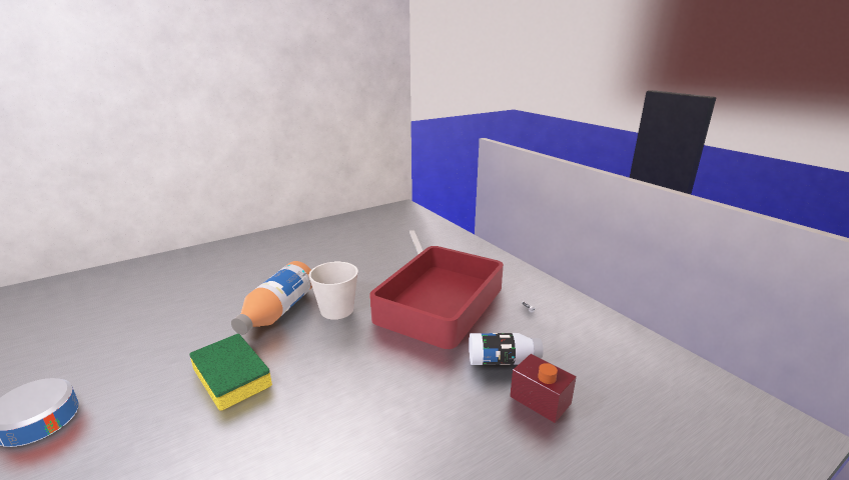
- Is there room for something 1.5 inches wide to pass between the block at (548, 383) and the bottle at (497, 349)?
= Nope
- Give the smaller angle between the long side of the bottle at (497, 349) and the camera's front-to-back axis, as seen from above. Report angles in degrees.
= 89
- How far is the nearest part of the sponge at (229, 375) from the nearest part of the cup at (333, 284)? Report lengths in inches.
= 5.2
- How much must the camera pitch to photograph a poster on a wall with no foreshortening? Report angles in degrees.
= 25
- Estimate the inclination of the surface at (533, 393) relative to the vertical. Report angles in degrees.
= 0
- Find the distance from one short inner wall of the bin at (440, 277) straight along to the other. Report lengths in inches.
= 8.3
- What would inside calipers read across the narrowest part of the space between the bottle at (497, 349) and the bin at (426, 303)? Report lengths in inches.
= 0.8
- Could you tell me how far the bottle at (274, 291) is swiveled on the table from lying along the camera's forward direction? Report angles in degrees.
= 19
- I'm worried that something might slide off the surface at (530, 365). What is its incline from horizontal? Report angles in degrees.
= 0
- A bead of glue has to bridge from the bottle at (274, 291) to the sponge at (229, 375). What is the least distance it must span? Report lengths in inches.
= 0.5
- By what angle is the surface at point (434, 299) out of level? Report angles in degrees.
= 0
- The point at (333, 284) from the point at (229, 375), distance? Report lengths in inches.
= 7.9
